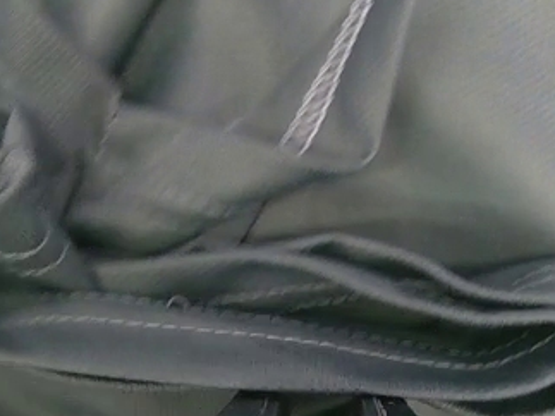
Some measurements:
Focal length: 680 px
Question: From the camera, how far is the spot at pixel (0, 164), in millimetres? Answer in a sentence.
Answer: It's about 133 mm away.

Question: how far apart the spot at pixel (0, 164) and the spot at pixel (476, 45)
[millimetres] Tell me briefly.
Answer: Roughly 95 mm in a straight line.

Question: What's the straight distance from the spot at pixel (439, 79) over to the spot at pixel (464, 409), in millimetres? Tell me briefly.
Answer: approx 65 mm

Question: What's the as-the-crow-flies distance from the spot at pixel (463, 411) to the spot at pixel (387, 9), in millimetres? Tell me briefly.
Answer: About 77 mm.

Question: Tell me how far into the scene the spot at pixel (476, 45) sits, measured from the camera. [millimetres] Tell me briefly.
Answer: Looks like 136 mm.

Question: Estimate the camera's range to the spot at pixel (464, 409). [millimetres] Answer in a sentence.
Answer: Its depth is about 122 mm.

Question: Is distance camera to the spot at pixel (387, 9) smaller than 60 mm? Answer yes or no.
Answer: no

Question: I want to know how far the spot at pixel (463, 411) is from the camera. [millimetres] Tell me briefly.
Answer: Roughly 122 mm.

